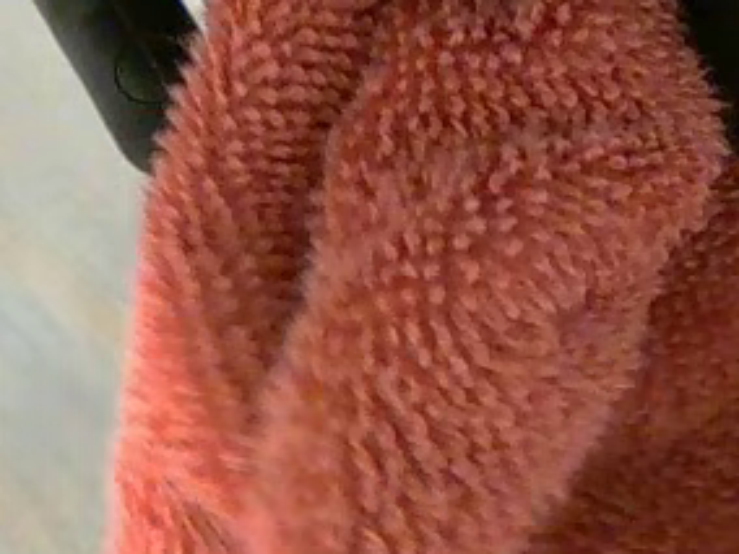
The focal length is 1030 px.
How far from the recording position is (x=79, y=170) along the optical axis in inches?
22.60

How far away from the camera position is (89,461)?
0.553 meters

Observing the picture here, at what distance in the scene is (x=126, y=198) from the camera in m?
0.572

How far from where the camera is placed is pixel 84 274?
56.6 centimetres

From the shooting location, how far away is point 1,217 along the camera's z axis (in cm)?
57.0
